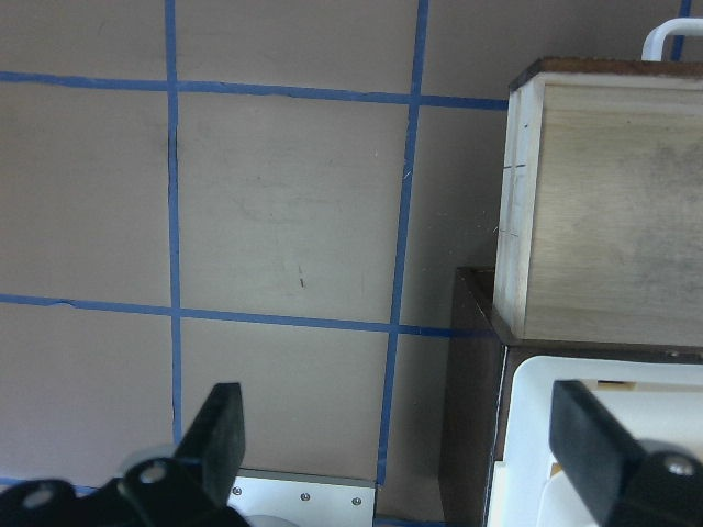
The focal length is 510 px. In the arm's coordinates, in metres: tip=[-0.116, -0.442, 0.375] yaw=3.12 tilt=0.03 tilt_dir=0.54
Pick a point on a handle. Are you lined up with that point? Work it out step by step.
Handle: at (679, 26)
Where the gripper would land: (390, 217)
Gap right in the image ≈ 0.190 m
Gap up in the image ≈ 0.147 m
Image right, in the arm's axes = (cos(yaw), sin(yaw)) = (cos(3.12), sin(3.12)) = (-1.000, 0.022)
Image up, in the arm's axes = (-sin(yaw), cos(yaw)) = (-0.022, -1.000)
Move = gap right * image right + gap up * image up = 0.190 * (-1.000, 0.022) + 0.147 * (-0.022, -1.000) = (-0.193, -0.143) m
Goal = tip + move = (-0.116, -0.442) + (-0.193, -0.143) = (-0.309, -0.585) m
Distance to move = sqrt((-0.193)^2 + (-0.143)^2) = 0.240 m
Lined up (within 0.02 m)? 0.240 >= 0.02, so no
